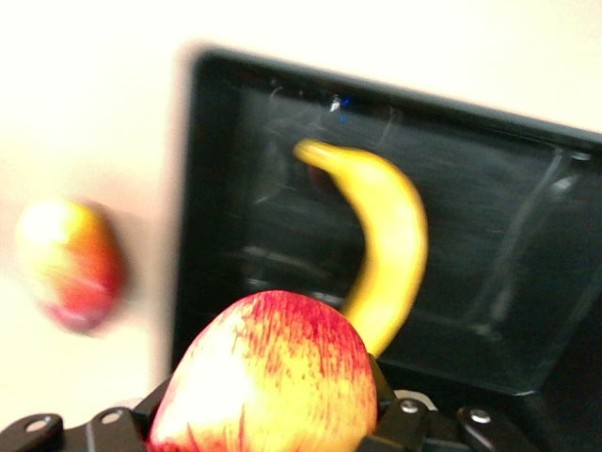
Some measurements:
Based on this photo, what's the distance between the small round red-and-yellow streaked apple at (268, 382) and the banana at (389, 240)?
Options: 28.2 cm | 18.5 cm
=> 18.5 cm
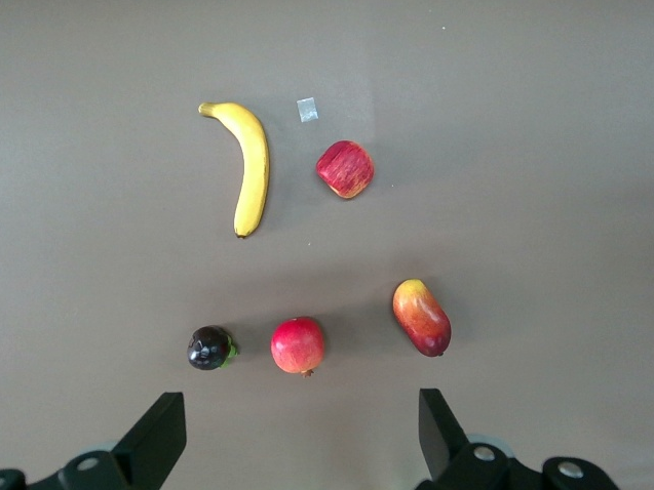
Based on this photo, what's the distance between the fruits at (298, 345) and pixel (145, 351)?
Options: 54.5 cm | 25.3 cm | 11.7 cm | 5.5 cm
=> 25.3 cm
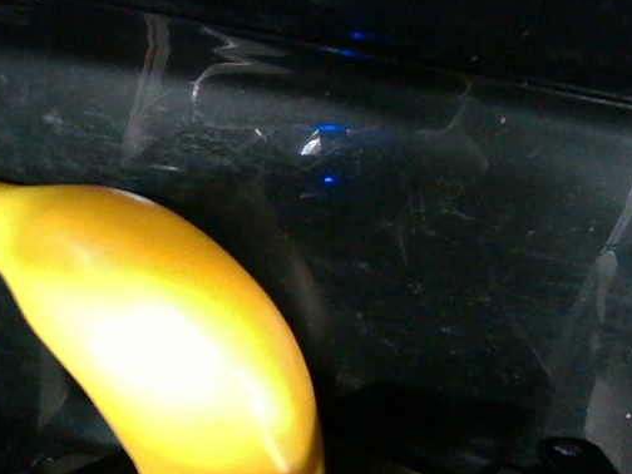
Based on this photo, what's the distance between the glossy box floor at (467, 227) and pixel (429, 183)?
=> 1.4 cm.
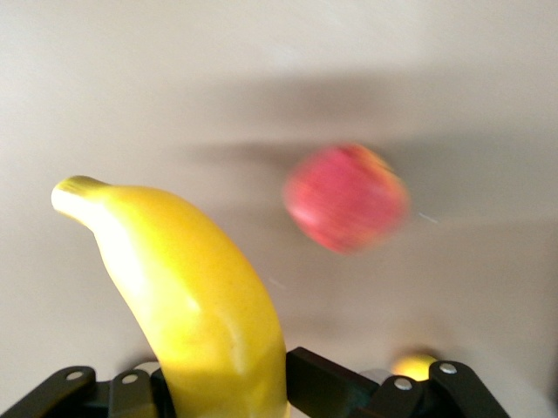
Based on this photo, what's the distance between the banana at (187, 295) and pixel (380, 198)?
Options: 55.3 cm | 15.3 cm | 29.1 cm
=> 15.3 cm
